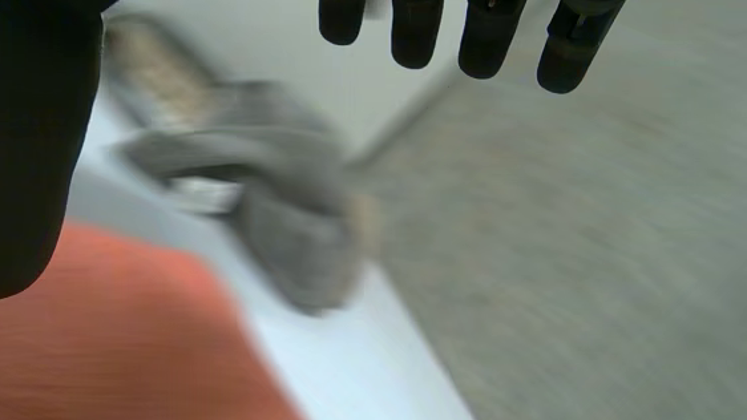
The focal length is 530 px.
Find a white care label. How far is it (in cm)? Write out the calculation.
Pixel: (196, 194)
Edges: (169, 190), (237, 201)
Apparent size = sqrt((237 - 169)^2 + (201 - 190)^2) = 69 px
Actual size: about 5.9 cm
Distance from the camera = focal length * actual size / apparent size = 530 * 5.9 / 69 = 45.3 cm
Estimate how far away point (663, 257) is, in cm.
60.5
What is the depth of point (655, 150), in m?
0.65
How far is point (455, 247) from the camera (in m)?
0.78
